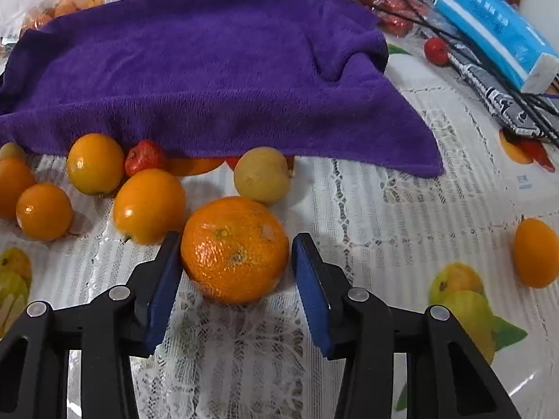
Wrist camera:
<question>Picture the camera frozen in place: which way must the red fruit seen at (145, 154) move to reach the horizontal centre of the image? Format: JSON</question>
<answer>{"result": "right"}</answer>
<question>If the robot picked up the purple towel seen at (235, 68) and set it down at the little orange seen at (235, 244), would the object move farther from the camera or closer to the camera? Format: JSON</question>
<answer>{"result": "closer"}</answer>
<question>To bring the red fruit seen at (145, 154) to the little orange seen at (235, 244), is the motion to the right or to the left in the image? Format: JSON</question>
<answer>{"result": "right"}</answer>
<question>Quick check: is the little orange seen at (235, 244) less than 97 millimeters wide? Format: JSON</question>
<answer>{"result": true}</answer>
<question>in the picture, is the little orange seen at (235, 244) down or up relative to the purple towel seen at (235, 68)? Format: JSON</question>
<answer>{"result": "down"}</answer>
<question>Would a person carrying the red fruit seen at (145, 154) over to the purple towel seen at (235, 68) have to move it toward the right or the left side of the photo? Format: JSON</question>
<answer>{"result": "right"}</answer>
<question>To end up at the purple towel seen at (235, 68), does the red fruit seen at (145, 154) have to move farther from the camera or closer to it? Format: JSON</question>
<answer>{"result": "farther"}</answer>
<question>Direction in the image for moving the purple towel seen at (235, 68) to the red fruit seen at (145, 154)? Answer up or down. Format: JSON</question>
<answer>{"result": "down"}</answer>
